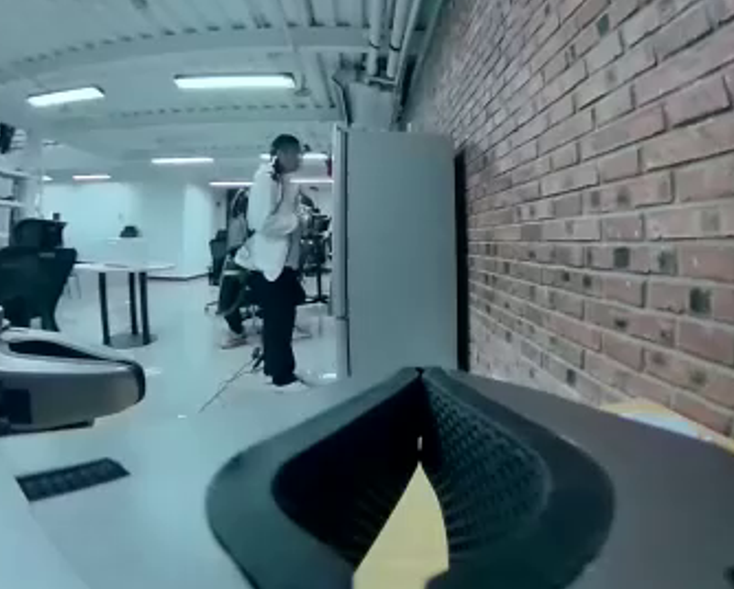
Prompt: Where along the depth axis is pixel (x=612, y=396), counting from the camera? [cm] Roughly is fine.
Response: Roughly 58 cm from the viewpoint.

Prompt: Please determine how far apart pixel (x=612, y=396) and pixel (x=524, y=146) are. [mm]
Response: That's roughly 707 mm.

